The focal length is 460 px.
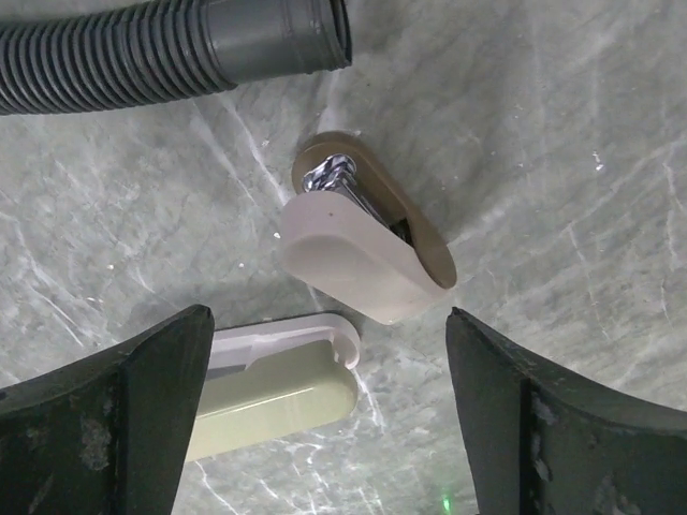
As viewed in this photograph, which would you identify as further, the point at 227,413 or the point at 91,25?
the point at 227,413

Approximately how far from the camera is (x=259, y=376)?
0.182 metres

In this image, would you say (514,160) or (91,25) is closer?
(91,25)

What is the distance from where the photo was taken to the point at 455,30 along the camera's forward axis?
127 mm

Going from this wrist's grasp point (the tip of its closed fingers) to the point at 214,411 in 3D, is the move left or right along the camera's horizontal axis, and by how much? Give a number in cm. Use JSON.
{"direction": "left", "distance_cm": 4.5}

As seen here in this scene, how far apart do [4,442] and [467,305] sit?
16.1 cm

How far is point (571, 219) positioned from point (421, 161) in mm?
57

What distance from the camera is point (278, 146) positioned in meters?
0.155

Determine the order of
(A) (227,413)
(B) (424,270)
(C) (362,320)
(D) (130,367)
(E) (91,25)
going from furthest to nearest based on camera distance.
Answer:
(C) (362,320), (A) (227,413), (B) (424,270), (E) (91,25), (D) (130,367)

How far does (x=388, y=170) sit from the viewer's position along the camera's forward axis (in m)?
0.156

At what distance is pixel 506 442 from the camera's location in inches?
3.59

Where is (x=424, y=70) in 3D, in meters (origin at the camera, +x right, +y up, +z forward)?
(0.024, 0.054, 0.135)

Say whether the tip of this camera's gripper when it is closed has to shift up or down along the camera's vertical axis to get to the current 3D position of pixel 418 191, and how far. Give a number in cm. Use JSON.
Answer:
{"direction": "up", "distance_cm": 4.1}

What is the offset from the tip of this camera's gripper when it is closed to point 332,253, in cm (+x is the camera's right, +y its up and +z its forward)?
(0.2, 1.9, -2.6)

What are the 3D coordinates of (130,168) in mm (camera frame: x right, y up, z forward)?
(-77, 32, 168)

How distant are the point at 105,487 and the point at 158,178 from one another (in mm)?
113

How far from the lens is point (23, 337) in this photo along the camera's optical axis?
0.788 feet

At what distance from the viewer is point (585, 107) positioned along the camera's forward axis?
0.135 metres

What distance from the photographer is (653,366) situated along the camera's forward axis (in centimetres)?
20.0

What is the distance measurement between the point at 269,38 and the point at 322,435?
0.219 meters

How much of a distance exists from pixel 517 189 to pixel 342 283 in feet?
0.226

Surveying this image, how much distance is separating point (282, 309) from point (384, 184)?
8.1 cm

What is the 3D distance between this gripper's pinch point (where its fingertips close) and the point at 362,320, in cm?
5.6

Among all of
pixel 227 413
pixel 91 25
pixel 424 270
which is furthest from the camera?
pixel 227 413

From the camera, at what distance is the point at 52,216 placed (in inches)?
7.30

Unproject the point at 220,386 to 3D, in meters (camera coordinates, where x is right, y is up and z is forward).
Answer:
(-0.049, -0.052, 0.185)

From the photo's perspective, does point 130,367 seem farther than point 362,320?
No
